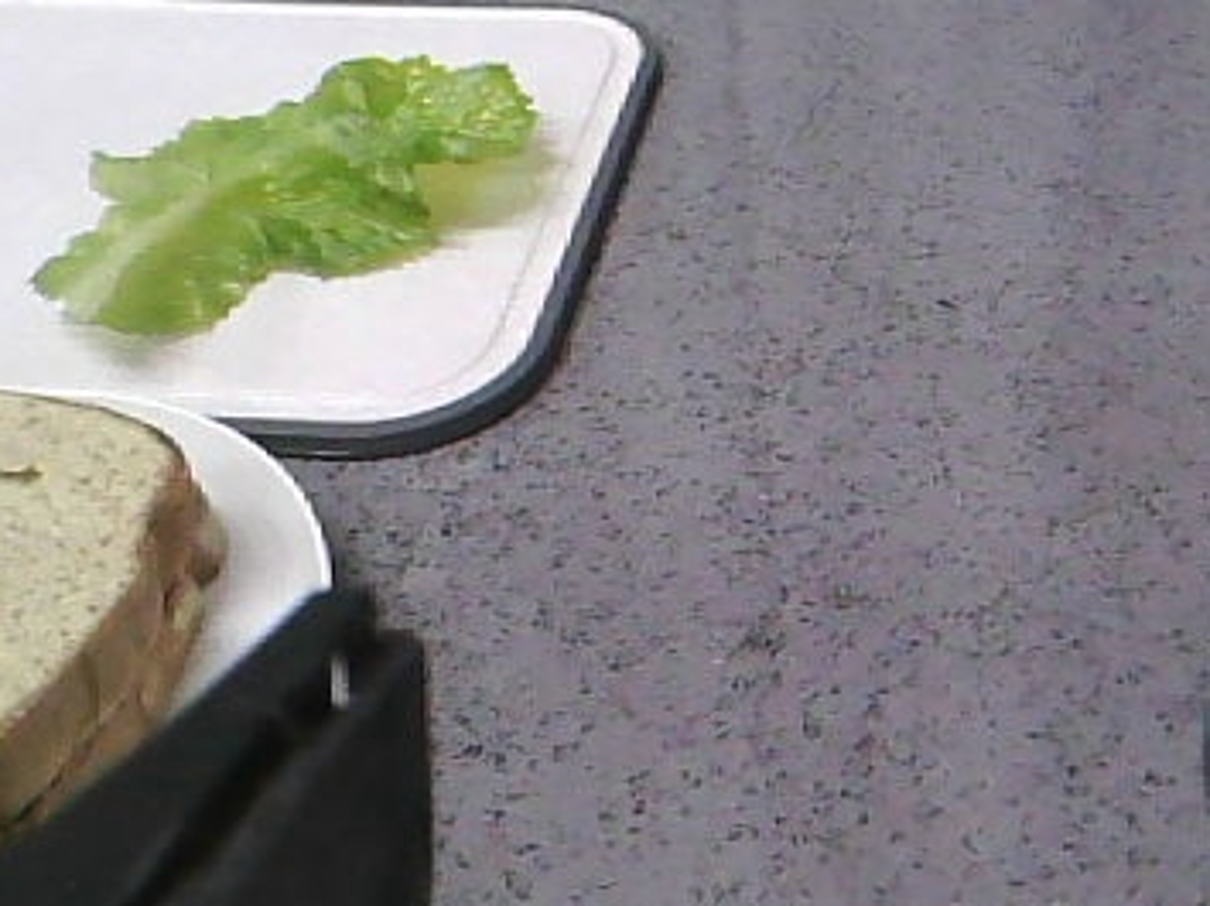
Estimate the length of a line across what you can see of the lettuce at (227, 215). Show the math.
Real span ≈ 15.1 cm
Endpoints: (35, 288), (531, 102)
Span in pixels = √((531 - 35)² + (288 - 102)²) = 530 px
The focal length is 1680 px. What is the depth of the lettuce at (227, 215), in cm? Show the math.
Distance from the camera = focal length × real span / span in pixels = 1680 × 15.1 / 530 = 47.9 cm
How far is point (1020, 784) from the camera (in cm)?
33.5
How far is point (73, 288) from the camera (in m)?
0.444
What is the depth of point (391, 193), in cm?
48.3
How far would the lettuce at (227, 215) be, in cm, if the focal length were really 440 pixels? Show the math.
Distance from the camera = focal length × real span / span in pixels = 440 × 15.1 / 530 = 12.5 cm
